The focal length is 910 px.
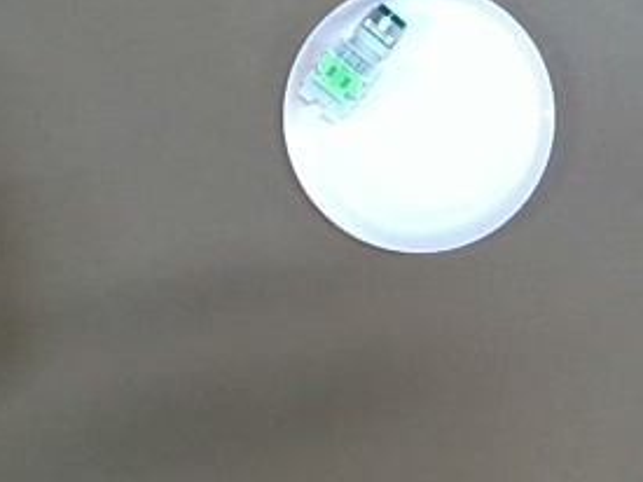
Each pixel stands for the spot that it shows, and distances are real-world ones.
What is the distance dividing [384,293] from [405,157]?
9.8 centimetres

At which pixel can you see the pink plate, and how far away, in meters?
(450, 162), 0.625 meters

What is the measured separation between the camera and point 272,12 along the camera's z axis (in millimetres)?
631

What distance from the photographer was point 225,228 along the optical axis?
65.9 cm

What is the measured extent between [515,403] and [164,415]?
254 millimetres

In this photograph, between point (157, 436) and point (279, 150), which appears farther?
point (157, 436)

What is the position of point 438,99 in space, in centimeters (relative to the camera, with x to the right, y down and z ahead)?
(8.2, -9.9, 62.1)

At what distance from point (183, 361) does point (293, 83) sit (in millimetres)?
218

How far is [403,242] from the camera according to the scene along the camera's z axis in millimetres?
628

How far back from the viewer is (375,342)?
0.654m

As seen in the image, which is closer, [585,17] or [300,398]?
[585,17]

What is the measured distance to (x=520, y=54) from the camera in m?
0.601

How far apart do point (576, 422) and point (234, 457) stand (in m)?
0.249

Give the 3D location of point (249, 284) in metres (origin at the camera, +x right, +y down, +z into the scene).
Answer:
(-0.050, 0.030, 0.662)

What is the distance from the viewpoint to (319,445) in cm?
67.1

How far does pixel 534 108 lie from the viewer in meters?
0.607

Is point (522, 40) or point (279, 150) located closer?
point (522, 40)

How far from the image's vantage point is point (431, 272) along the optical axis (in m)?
0.640
